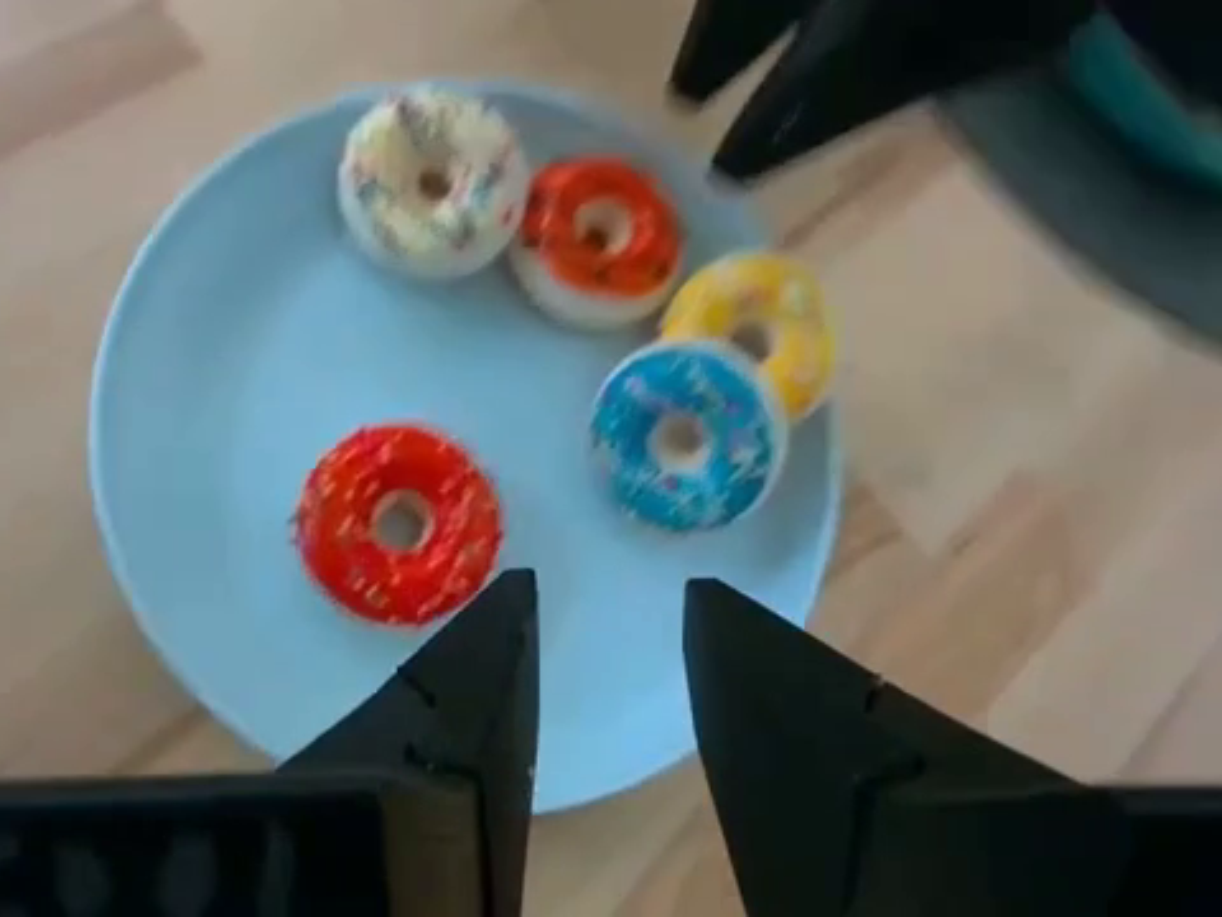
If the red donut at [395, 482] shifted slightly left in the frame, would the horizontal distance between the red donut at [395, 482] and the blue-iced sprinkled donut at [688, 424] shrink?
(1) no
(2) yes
1
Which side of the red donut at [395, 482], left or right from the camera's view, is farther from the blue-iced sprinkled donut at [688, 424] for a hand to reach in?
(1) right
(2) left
2
